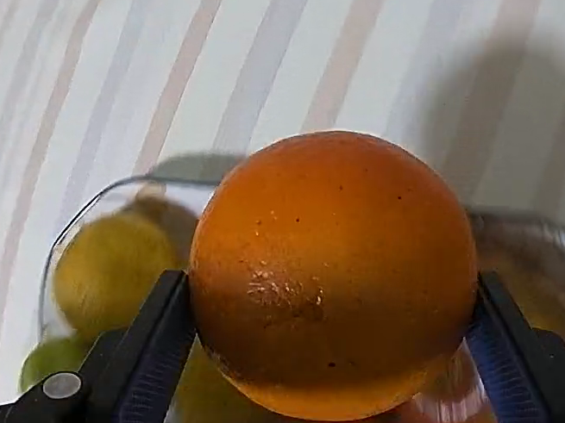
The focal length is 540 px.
the bright orange at pixel [334, 251] width (real) ... 5.6 cm
the bright orange at pixel [334, 251] distance from viewpoint ... 9.0 cm
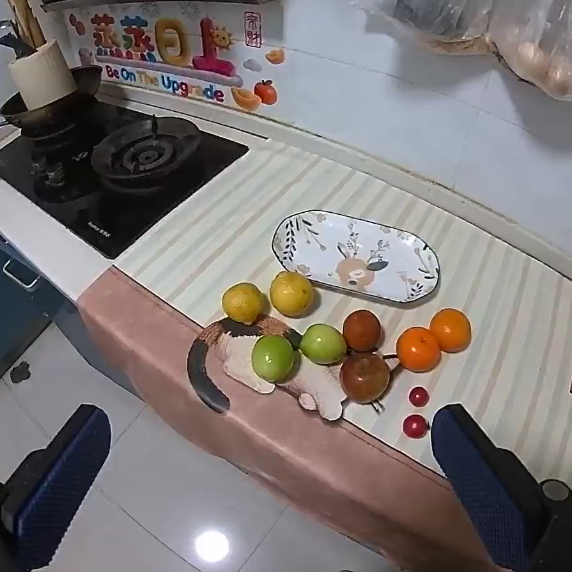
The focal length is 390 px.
the green apple at pixel [324, 344] width (real) ... 5.8 cm
the green apple at pixel [324, 344] distance from viewpoint ... 50.6 cm
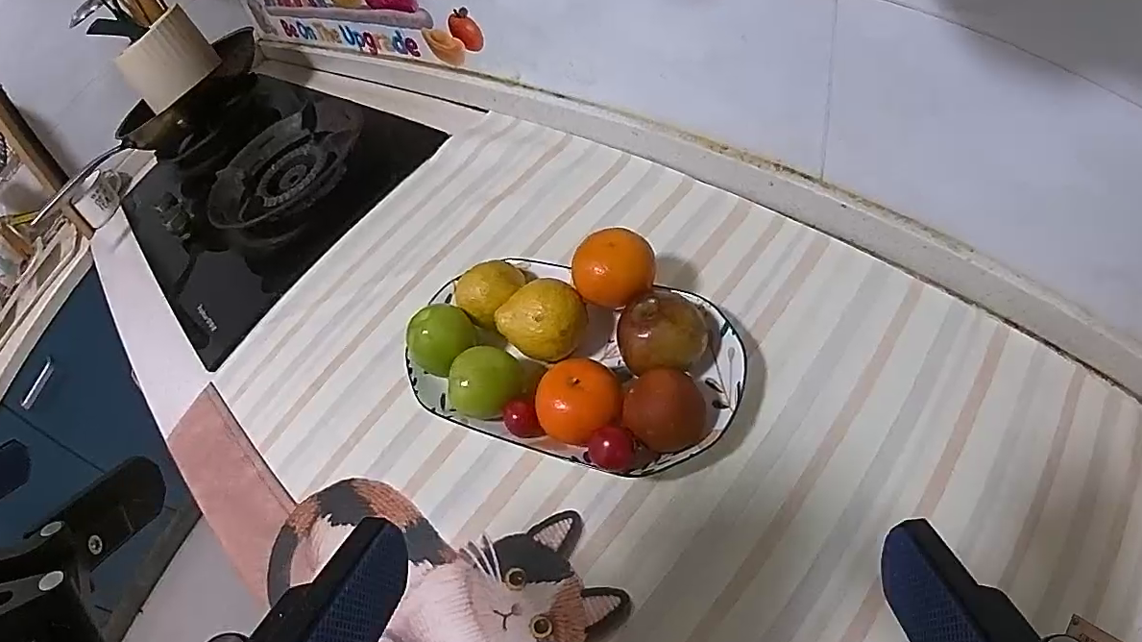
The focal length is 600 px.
the brown fruit at pixel [665, 403] width (real) ... 5.7 cm
the oval patterned plate distance from viewpoint ... 43.3 cm
